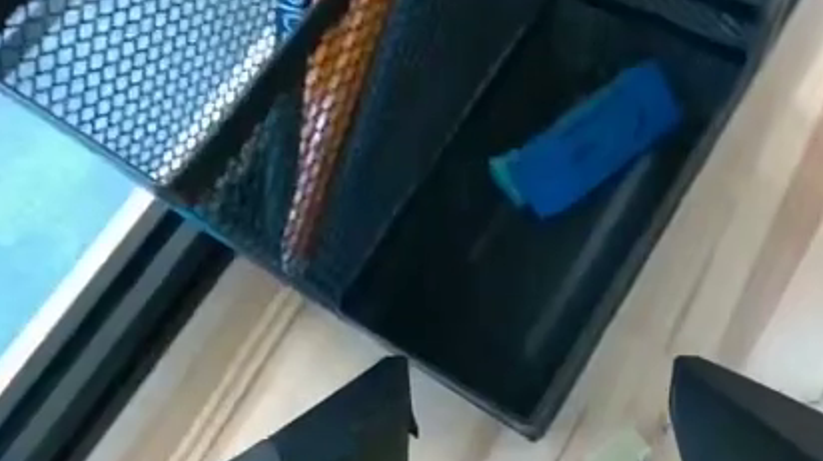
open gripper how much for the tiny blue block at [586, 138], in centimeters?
I'd estimate 2.2 centimeters.
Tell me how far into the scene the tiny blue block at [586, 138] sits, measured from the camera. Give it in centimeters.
Its depth is about 17.9 centimeters.
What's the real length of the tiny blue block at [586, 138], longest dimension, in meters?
Maybe 0.056 meters.
